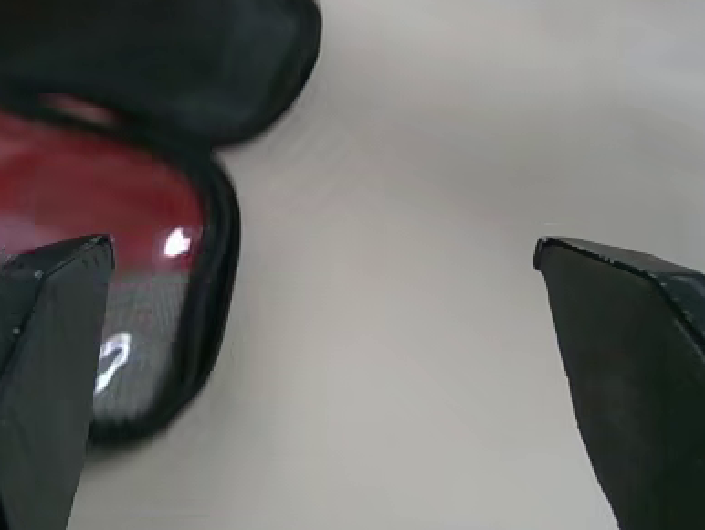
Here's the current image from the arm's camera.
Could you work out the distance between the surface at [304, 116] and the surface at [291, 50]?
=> Somewhere around 3.3 cm.
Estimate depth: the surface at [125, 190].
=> Roughly 22.6 cm from the viewpoint.
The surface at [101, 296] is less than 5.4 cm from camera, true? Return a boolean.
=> false
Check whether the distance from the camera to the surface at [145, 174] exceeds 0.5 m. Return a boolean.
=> false
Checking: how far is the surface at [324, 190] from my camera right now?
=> I'd say 25.1 cm.
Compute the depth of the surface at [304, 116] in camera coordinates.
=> It's 26.9 cm away.
